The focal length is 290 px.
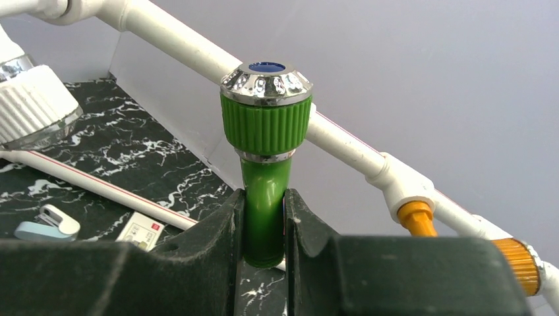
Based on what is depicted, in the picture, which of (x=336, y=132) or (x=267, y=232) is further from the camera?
(x=336, y=132)

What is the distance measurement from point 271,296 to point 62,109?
0.536 meters

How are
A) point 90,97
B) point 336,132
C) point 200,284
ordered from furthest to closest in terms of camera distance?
point 90,97
point 336,132
point 200,284

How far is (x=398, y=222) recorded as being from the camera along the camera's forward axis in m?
0.251

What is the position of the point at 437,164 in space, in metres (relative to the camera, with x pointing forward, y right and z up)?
(0.595, 0.330, -0.007)

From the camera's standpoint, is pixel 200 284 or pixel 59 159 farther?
pixel 59 159

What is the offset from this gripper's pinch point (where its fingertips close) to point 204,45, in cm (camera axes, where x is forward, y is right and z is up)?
(5.6, -4.7, 10.1)

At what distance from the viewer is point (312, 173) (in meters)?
0.694

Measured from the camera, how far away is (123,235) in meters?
0.435

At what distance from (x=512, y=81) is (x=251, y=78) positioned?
602mm

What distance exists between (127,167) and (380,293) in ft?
2.155

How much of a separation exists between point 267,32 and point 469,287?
677mm

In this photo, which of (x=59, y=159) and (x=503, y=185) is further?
(x=503, y=185)

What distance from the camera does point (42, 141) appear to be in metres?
0.125

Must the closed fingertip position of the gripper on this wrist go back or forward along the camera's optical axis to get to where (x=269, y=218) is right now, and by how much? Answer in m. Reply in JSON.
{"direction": "back", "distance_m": 0.023}

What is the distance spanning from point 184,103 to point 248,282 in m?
0.479

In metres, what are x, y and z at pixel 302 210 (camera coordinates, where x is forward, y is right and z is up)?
(0.109, 0.008, -0.019)

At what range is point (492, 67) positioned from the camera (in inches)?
20.32

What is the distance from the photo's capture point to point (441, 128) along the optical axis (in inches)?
22.57

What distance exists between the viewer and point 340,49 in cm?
59.7

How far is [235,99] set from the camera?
106 millimetres

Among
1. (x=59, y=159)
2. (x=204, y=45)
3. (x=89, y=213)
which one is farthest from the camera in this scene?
(x=59, y=159)

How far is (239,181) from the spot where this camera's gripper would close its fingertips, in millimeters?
616

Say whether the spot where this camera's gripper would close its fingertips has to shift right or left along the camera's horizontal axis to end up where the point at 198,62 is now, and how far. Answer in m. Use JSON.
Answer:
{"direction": "left", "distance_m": 0.051}

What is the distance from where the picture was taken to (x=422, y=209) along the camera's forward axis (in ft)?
0.777

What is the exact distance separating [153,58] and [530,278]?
83.0cm

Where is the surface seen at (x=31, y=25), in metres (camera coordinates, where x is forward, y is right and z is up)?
(0.584, -0.512, 0.280)
